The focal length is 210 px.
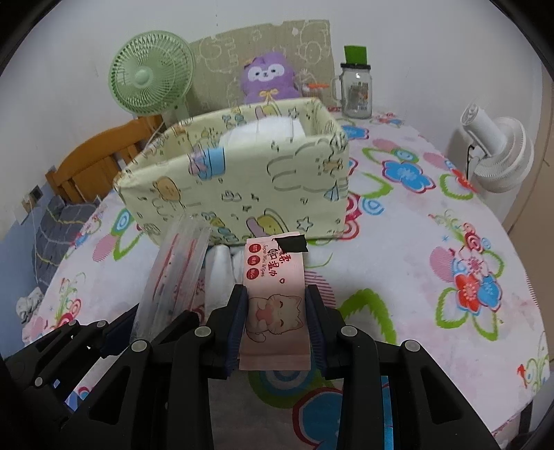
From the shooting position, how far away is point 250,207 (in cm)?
16.3

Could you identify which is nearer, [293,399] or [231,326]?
[231,326]

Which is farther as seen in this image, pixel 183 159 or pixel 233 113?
pixel 233 113

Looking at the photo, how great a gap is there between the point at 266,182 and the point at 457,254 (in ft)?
0.633

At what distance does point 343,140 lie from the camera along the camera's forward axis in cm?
12.3

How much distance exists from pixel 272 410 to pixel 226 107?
2.279 feet

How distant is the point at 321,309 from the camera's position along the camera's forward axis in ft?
0.306

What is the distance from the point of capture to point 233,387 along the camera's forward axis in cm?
11.7

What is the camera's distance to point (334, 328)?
0.080m

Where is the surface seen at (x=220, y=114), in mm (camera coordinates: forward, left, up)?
(236, 71, 160)

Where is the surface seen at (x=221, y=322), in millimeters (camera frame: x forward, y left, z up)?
(85, 23, -36)

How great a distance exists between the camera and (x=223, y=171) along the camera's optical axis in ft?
0.454

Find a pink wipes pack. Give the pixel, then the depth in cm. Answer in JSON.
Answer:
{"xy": [273, 294], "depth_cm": 12.0}

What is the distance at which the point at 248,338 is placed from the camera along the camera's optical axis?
10.8cm

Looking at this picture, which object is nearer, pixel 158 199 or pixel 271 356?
pixel 271 356

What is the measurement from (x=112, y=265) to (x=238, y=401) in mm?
227

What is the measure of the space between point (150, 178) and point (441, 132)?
0.831m

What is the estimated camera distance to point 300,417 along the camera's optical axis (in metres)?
0.098
